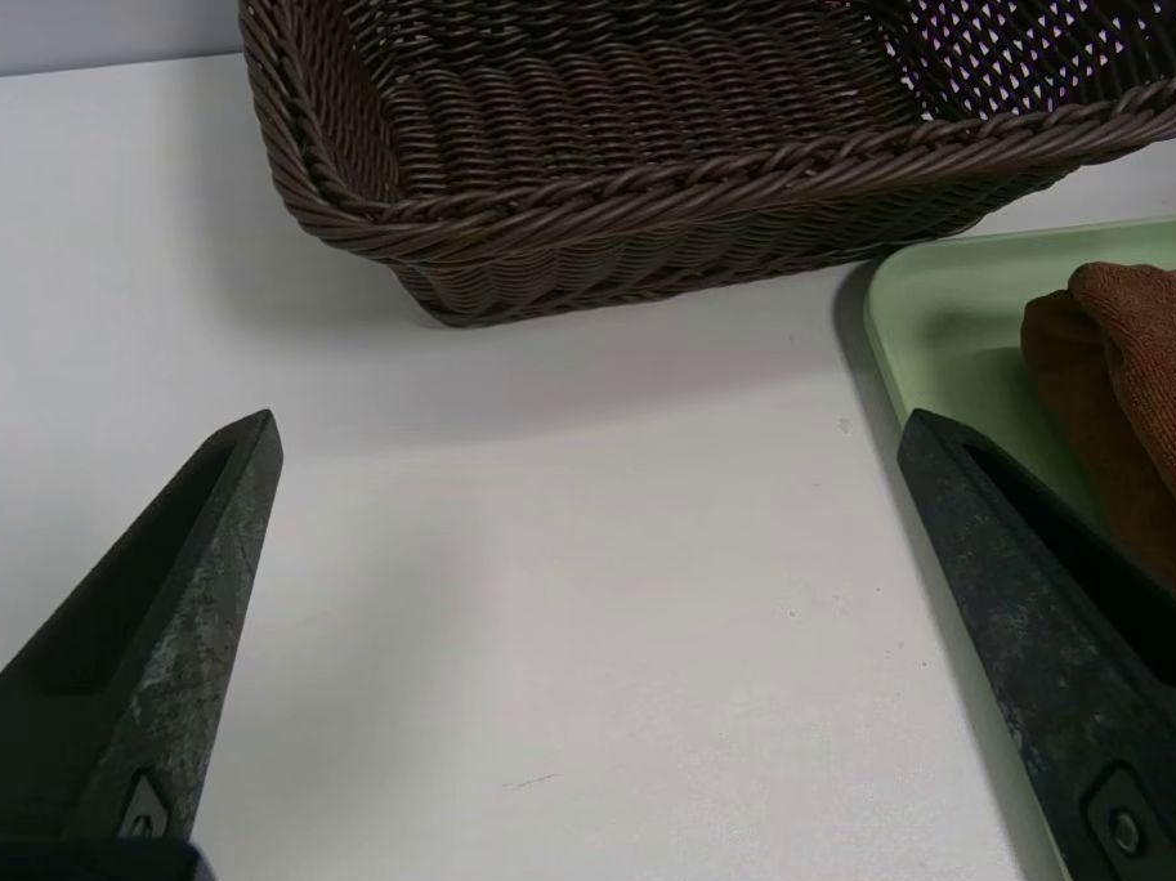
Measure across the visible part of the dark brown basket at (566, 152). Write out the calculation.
Actual size ≈ 24.5 cm
Opposite edges: (271, 162), (1090, 162)
Apparent size = 1090 - 271 = 819 px
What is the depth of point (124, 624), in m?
0.08
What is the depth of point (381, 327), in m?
0.33
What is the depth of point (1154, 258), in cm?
33.5
